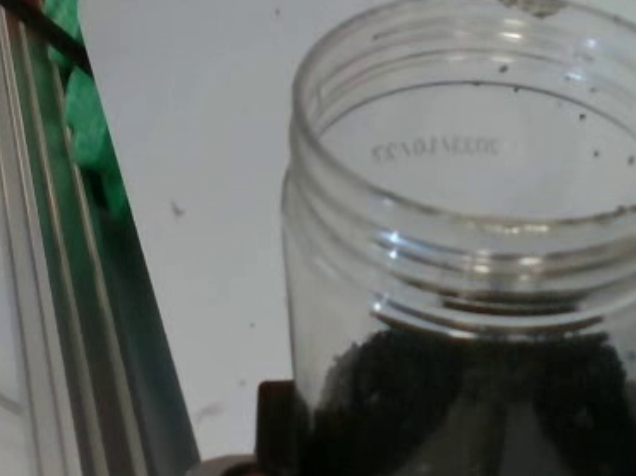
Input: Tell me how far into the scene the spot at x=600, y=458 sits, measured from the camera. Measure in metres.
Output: About 0.152 m.
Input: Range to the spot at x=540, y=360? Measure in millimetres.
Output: About 138 mm from the camera.
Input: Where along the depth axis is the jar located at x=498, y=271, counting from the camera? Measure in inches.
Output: Its depth is about 5.2 in.
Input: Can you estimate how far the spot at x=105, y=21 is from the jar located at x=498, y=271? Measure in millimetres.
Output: It's about 654 mm.
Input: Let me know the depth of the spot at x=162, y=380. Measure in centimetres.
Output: Roughly 80.0 cm from the viewpoint.
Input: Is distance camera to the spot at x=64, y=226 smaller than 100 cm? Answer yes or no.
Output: Yes.
